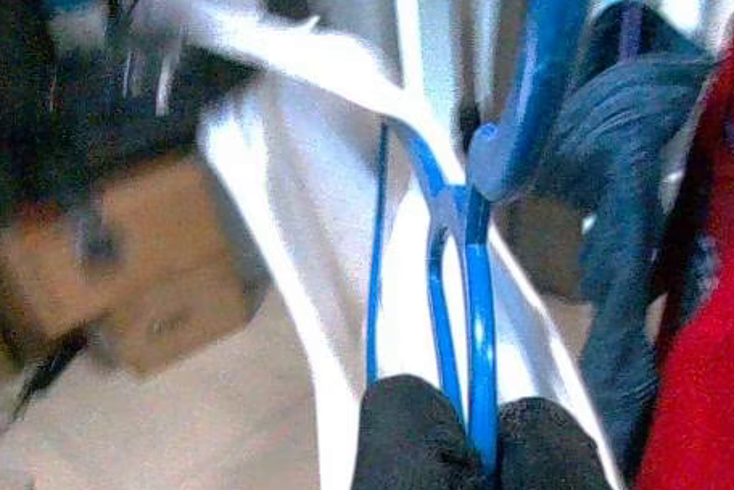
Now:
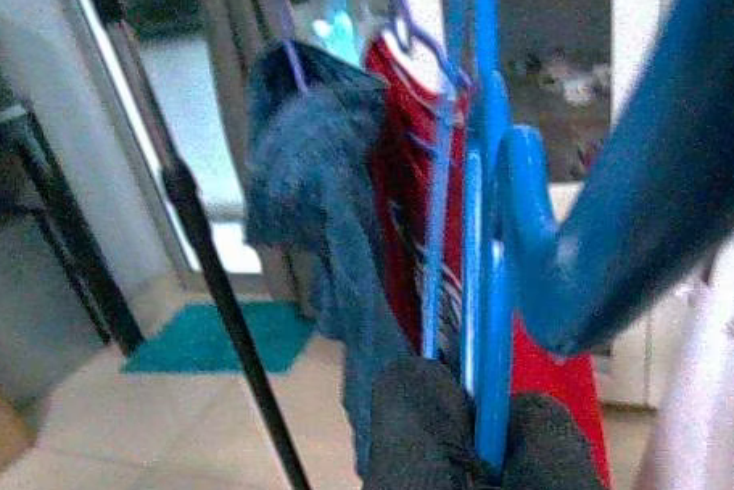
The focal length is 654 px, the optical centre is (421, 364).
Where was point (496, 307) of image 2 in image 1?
moved
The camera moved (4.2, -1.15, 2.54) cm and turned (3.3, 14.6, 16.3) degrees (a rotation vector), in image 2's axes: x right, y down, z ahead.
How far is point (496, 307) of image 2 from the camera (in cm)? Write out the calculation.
In image 1: it moved, so can't triangulate
Depth ≈ 8.0 cm
